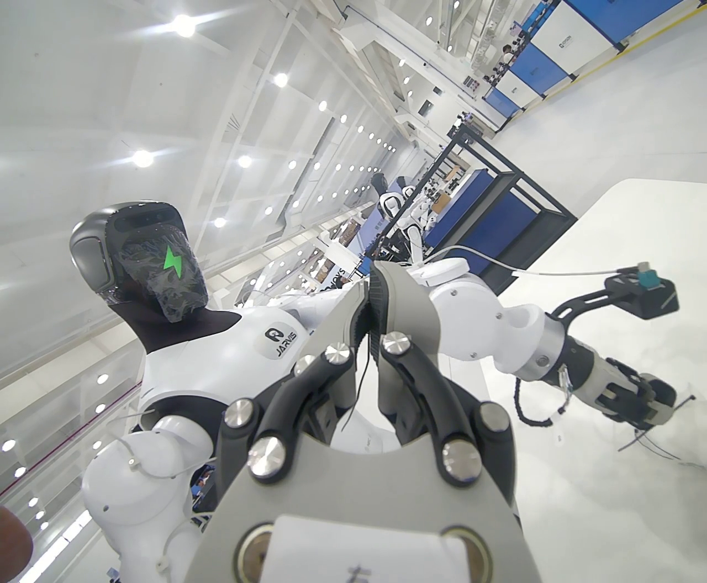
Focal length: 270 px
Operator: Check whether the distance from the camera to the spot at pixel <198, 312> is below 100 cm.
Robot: Yes.
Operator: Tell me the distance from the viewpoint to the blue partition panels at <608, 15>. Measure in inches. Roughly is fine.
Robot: 93
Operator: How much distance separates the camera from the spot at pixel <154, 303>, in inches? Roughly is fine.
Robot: 17
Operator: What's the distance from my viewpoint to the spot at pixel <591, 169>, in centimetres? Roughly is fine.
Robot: 202
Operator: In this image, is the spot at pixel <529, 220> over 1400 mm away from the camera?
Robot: Yes.
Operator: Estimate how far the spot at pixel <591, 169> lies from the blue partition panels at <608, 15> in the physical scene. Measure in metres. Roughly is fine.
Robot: 1.96
